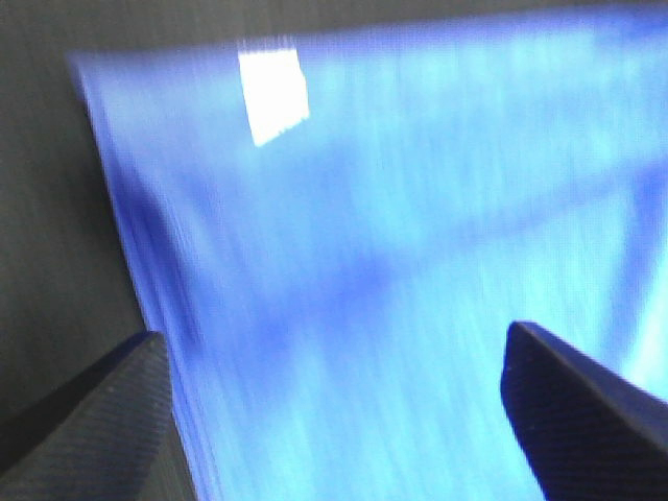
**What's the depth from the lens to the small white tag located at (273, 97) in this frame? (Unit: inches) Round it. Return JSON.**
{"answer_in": 8}

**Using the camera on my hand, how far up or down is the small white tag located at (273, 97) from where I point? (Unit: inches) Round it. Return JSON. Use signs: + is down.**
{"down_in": -2}

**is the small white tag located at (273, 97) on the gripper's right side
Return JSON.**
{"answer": false}

